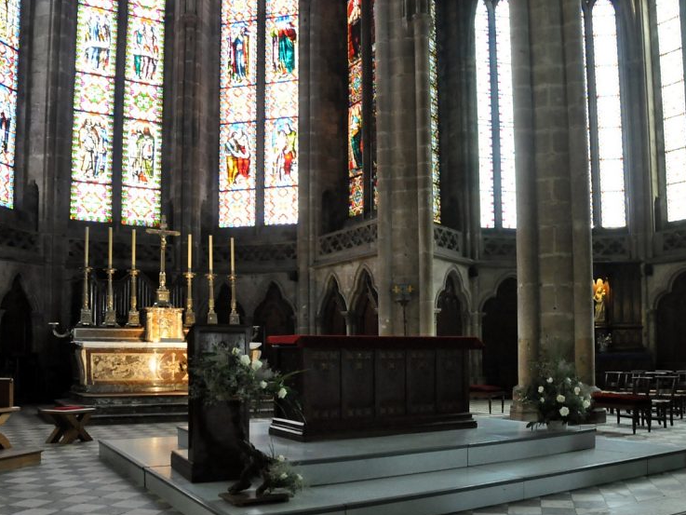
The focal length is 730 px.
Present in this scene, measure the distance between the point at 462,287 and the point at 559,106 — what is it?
8.73 metres

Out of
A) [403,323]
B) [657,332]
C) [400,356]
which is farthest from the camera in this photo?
[657,332]

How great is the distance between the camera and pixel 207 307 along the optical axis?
2066 cm

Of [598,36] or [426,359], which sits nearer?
[426,359]

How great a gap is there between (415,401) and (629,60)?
16643 millimetres

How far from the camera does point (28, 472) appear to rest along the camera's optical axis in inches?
318

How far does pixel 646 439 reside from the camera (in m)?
10.2

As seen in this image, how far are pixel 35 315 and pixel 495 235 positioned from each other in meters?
12.5

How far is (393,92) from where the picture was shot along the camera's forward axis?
1756 centimetres

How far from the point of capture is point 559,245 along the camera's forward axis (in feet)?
38.7

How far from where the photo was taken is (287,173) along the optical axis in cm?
2162

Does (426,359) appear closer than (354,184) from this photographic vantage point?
Yes

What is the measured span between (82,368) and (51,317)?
15.2 feet

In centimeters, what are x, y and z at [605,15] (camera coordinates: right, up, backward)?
(803, 741, -2239)

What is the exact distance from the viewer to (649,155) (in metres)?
21.1

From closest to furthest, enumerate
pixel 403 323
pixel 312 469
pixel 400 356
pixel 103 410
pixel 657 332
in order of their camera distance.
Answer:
pixel 312 469
pixel 400 356
pixel 103 410
pixel 403 323
pixel 657 332

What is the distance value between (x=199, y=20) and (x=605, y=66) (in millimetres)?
12211

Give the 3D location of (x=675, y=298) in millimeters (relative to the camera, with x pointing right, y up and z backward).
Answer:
(9130, -1125, -20035)

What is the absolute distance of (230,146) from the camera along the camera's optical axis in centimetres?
2202

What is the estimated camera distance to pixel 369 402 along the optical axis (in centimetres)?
846

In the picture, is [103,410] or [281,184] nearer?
[103,410]

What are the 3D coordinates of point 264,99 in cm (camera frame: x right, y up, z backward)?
(-233, 472, -2196)

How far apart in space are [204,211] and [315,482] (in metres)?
15.9
